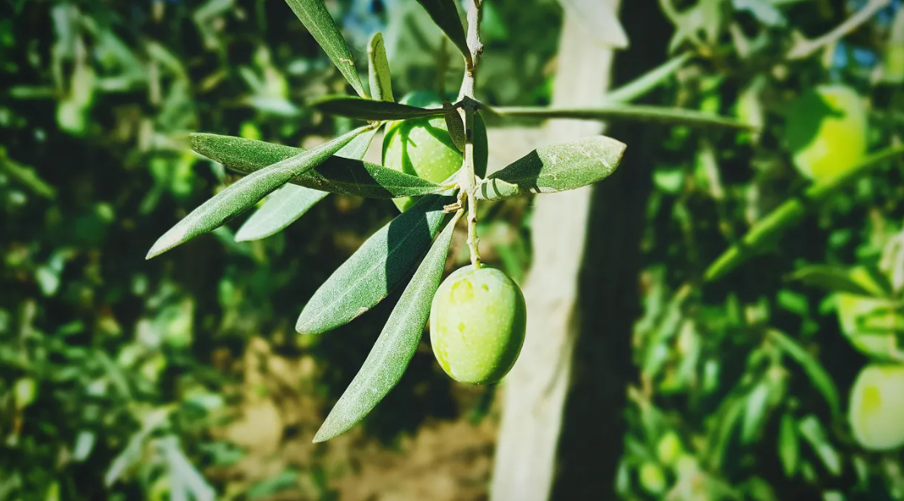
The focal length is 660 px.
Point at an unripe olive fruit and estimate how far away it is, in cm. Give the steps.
Location: (428, 146)
Edges: (384, 144), (486, 148)
Size in pixels = √((486 − 384)² + (148 − 144)²) = 102 px
Physical size ≈ 1.9 cm
Distance from the camera = focal length × physical size / size in pixels = 660 × 1.9 / 102 = 12.3 cm
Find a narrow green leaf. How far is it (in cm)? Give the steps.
Location: (628, 115)
Edges: (489, 110), (755, 127)
Size in pixels = √((755 − 489)² + (127 − 110)²) = 267 px
Physical size ≈ 4.8 cm
Distance from the camera = focal length × physical size / size in pixels = 660 × 4.8 / 267 = 11.9 cm
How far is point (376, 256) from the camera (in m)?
0.11
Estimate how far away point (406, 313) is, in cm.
10.8
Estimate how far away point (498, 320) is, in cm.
10.7
